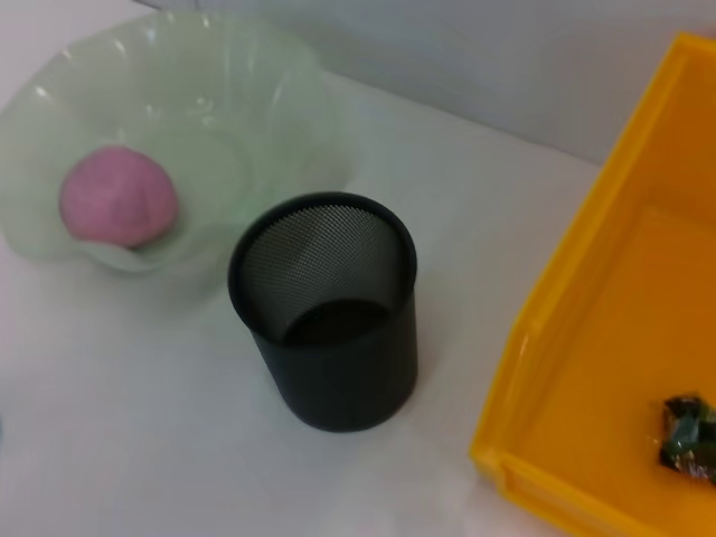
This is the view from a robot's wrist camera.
**Distance of the yellow trash can at [582, 370] from the lens? Round it. Don't use digits.**
Thirty-six centimetres.

**Is the black pen holder at [330, 314] further back in the scene than the spot at [429, 83]? (Y/N)**
N.

**If you stretched a string from the black pen holder at [330, 314] straight to the pale green fruit plate at [258, 101], how long would it be? Round it. Don't use digits.**
Eighteen centimetres.

